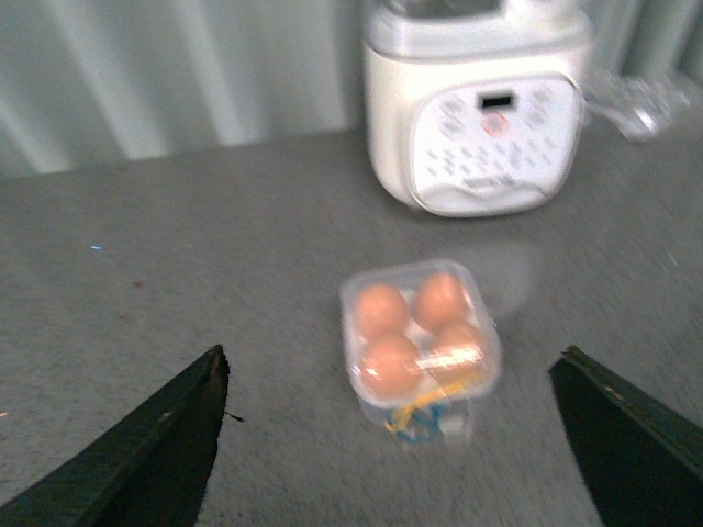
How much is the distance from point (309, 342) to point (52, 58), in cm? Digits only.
52.8
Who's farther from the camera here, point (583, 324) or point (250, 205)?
point (250, 205)
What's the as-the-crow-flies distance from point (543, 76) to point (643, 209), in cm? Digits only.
20.5
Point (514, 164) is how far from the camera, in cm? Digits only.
40.9
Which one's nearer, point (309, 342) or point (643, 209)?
point (309, 342)
